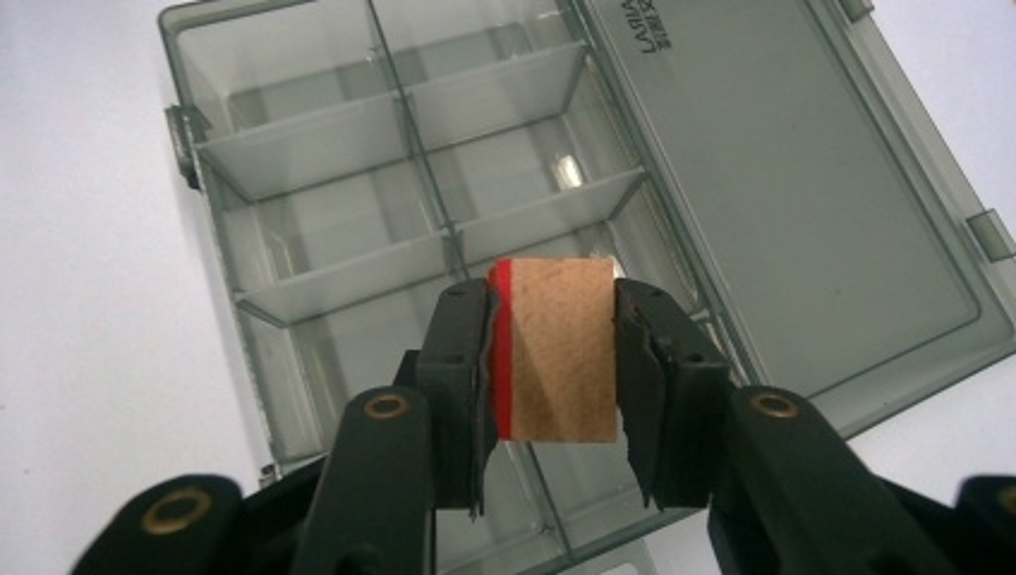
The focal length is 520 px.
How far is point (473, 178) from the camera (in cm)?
20.2
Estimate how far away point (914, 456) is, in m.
0.19
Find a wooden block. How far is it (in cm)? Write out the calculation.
Pixel: (552, 355)
Edges: (550, 258), (555, 438)
Size in the image = sqrt((555 - 550)^2 + (438 - 258)^2) = 180 px
Physical size: about 2.9 cm
Depth = focal length * physical size / size in the image = 520 * 2.9 / 180 = 8.4 cm
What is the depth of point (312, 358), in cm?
18.1
